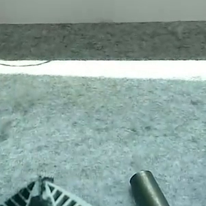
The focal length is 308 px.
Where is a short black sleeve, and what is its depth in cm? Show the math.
Location: (151, 196)
Endpoints: (136, 204), (161, 190)
Apparent size = √((161 − 136)² + (204 − 190)²) = 29 px
True size ≈ 2.0 cm
Distance from the camera = focal length × true size ÷ apparent size = 308 × 2.0 ÷ 29 = 21.2 cm
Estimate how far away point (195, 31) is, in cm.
40.6
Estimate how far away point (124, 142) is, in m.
0.271
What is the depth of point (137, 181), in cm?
22.6
